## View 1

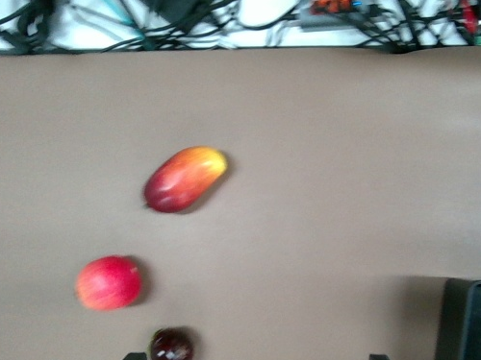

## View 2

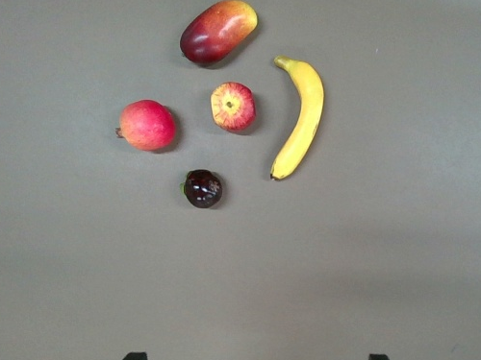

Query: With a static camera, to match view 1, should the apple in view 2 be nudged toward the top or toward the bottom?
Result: toward the bottom
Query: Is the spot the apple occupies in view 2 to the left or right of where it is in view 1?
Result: right
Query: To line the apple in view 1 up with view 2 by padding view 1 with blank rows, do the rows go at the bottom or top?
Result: bottom
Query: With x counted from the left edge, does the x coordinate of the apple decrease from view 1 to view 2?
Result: no
